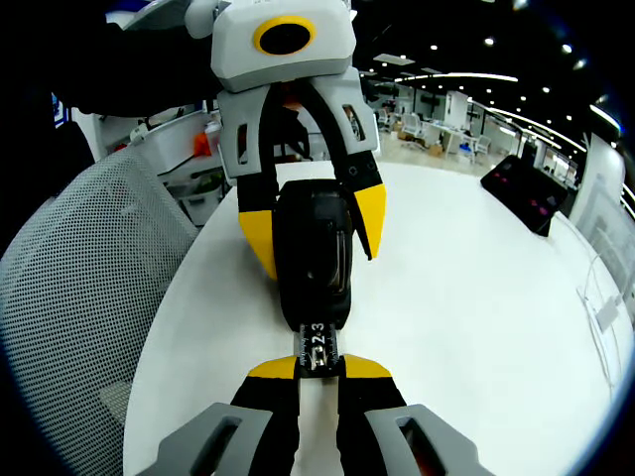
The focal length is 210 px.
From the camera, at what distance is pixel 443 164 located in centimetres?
268.8

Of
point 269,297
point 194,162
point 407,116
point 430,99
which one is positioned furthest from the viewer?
point 430,99

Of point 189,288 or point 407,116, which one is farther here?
point 407,116

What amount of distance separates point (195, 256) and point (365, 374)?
0.687 feet

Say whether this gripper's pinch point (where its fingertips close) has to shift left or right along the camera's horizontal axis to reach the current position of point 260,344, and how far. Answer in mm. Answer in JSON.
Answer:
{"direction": "left", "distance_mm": 46}

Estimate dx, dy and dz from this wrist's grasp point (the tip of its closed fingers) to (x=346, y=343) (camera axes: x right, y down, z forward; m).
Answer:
(0.015, 0.001, 0.009)

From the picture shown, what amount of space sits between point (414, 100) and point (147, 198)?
578.8 cm

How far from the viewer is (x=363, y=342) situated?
135 mm

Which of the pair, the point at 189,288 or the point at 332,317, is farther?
the point at 189,288

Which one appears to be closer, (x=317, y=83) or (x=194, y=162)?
(x=317, y=83)

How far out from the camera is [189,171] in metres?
0.826

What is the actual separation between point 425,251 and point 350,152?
5.71 inches

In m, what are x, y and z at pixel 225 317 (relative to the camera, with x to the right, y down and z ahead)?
(-0.075, 0.052, 0.151)

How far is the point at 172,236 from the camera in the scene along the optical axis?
0.697 feet

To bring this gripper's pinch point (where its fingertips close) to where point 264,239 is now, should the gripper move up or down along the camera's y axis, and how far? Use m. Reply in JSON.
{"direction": "up", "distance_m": 0.070}

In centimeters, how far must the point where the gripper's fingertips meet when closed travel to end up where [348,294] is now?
3.9

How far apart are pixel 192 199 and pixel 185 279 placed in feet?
4.160

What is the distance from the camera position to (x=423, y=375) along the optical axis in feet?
0.366

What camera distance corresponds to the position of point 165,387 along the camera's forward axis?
0.098 meters

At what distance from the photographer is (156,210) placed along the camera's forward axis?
194mm

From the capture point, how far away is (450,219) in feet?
0.844

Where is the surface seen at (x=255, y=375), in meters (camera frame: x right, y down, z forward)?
(-0.028, 0.053, 0.077)

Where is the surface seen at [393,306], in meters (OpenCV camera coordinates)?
(0.059, 0.043, 0.157)

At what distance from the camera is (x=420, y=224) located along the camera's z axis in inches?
9.65

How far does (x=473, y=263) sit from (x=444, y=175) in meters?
0.327

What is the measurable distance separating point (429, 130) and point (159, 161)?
4.157 metres

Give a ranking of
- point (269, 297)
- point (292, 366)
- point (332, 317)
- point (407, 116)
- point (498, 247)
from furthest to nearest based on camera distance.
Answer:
point (407, 116)
point (498, 247)
point (269, 297)
point (332, 317)
point (292, 366)
